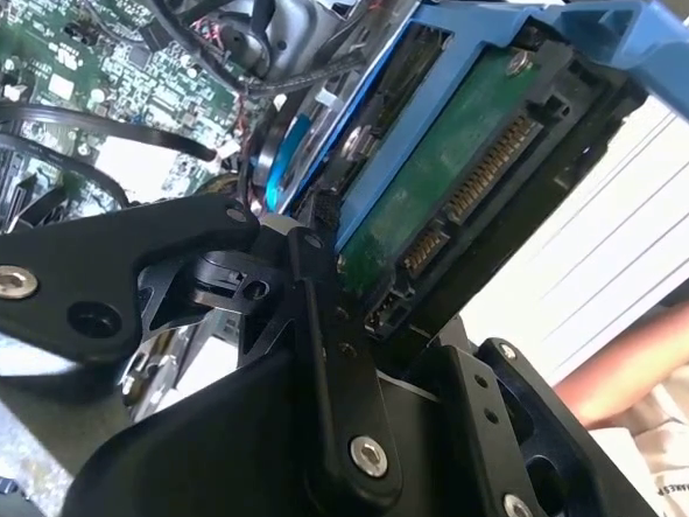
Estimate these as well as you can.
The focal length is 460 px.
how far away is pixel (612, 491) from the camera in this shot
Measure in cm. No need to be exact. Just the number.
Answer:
9
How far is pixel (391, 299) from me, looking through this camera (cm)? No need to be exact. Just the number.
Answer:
11
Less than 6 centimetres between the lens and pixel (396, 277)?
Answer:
no
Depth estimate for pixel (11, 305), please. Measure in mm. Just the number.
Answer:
59
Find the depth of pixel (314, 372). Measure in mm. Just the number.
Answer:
74
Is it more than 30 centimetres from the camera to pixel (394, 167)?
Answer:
no
